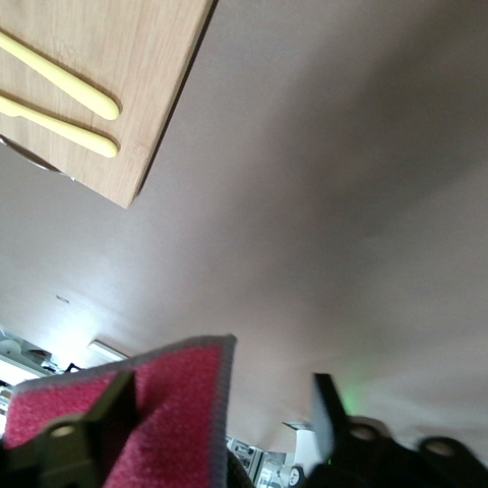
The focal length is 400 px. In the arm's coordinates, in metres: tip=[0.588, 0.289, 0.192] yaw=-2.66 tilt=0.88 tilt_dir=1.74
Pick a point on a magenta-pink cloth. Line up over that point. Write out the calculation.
Magenta-pink cloth: at (174, 447)
Going straight down, the gripper lands at: (226, 388)
Gap right in the picture ≈ -0.009 m
Gap up in the picture ≈ 0.006 m (measured parallel to the ground, though from here the point appears below the landing spot)
Picture right, in the arm's axes = (cos(yaw), sin(yaw)) = (cos(-2.66), sin(-2.66)) = (-0.886, -0.463)
Picture up, in the arm's axes = (-sin(yaw), cos(yaw)) = (0.463, -0.886)
Move = gap right * picture right + gap up * picture up = -0.009 * (-0.886, -0.463) + 0.006 * (0.463, -0.886) = (0.011, -0.001) m
Goal = tip + move = (0.588, 0.289) + (0.011, -0.001) = (0.599, 0.288) m
Length of the move = sqrt(0.011^2 + (-0.001)^2) = 0.011 m
Lined up to begin with (within 0.02 m)? 0.011 < 0.02, so yes
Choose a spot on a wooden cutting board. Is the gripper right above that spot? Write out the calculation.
Wooden cutting board: at (126, 46)
Going straight down, the gripper lands at: (226, 388)
Gap right in the picture ≈ -0.143 m
Gap up in the picture ≈ 0.033 m
Picture right, in the arm's axes = (cos(yaw), sin(yaw)) = (cos(-2.66), sin(-2.66)) = (-0.886, -0.463)
Picture up, in the arm's axes = (-sin(yaw), cos(yaw)) = (0.463, -0.886)
Move = gap right * picture right + gap up * picture up = -0.143 * (-0.886, -0.463) + 0.033 * (0.463, -0.886) = (0.142, 0.037) m
Goal = tip + move = (0.588, 0.289) + (0.142, 0.037) = (0.730, 0.326) m
Length of the move = sqrt(0.142^2 + 0.037^2) = 0.147 m
Lined up (within 0.02 m)? 0.147 >= 0.02, so no
